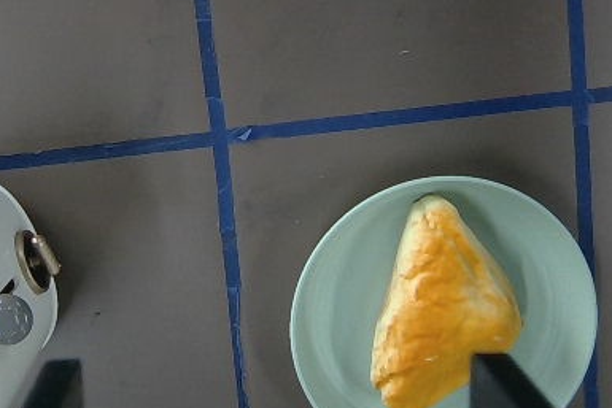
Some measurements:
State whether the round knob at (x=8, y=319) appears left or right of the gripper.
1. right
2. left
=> 2
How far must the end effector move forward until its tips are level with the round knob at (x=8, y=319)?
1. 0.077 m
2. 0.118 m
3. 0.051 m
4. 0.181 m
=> 4
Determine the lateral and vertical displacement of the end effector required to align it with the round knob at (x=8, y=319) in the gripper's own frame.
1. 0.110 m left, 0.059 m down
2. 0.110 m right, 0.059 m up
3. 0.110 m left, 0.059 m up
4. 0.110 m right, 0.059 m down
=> 1
